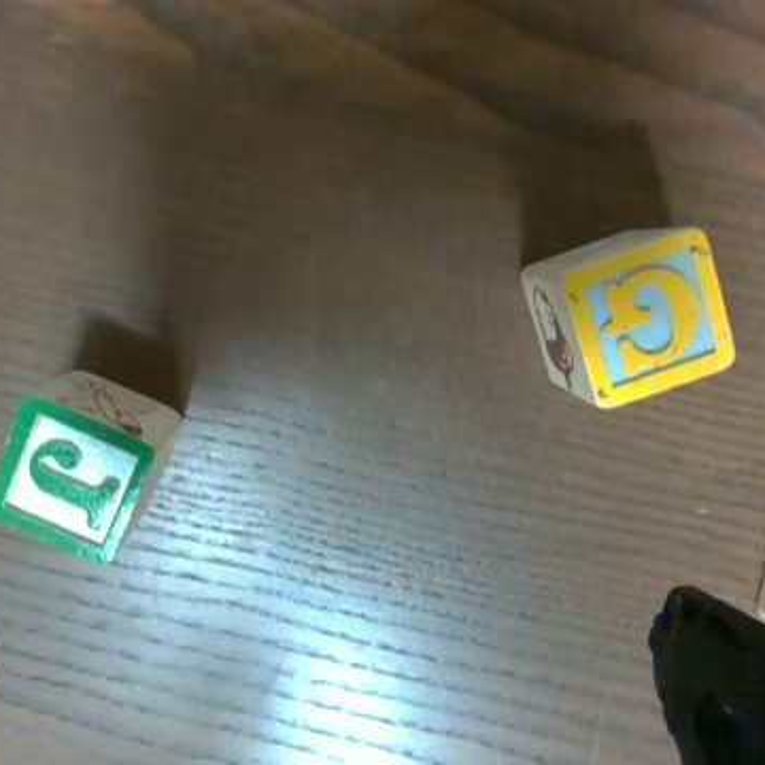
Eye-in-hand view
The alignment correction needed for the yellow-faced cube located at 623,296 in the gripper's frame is 6 cm right and 3 cm up.
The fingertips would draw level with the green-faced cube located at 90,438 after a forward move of 5 cm.
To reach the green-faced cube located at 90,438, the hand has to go left.
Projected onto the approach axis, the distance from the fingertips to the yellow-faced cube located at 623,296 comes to 6 cm.
